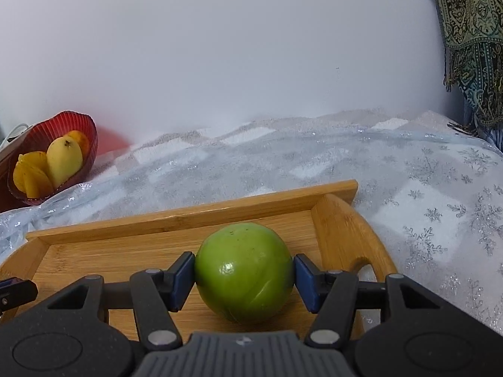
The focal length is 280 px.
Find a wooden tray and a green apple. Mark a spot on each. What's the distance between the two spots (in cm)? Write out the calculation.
Wooden tray: at (317, 223), depth ~ 21.4 cm
Green apple: at (244, 265), depth ~ 12.1 cm
Gap across the image ~ 5.8 cm
Depth gap = 21.4 - 12.1 = 9.3 cm
Straight-line distance = sqrt(gap across the image**2 + depth gap**2) = sqrt(5.8**2 + 9.3**2) = 11.0 cm
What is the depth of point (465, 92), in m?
0.316
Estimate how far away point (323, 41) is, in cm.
44.2
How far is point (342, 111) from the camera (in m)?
0.502
